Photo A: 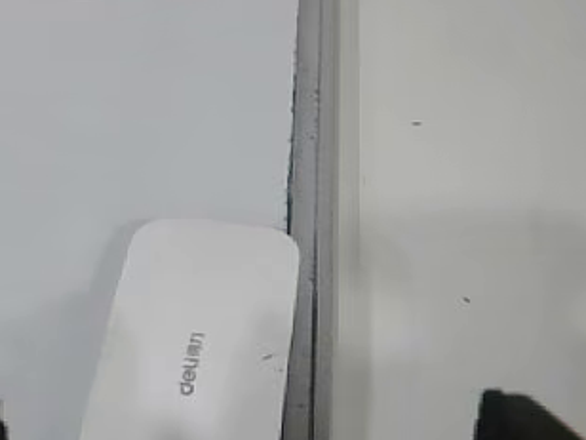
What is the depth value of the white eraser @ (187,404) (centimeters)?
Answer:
30.3 cm.
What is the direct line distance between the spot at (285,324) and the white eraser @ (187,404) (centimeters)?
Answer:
4.5 cm.
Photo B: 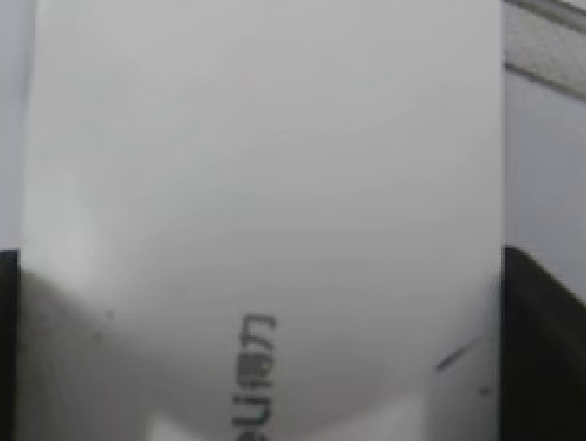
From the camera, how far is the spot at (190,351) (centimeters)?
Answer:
10.8 cm.
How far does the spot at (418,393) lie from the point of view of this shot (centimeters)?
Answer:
10.9 cm.
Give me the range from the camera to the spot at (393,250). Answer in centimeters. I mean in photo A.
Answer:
36.7 cm.
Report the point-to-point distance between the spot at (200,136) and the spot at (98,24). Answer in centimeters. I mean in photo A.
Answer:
8.3 cm.
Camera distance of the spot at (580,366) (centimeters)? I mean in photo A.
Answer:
34.5 cm.
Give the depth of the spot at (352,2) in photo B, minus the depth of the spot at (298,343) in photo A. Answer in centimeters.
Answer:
-23.1 cm.
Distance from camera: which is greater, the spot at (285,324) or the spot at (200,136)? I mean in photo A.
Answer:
The spot at (200,136).
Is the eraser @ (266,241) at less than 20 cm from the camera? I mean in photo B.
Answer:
Yep.
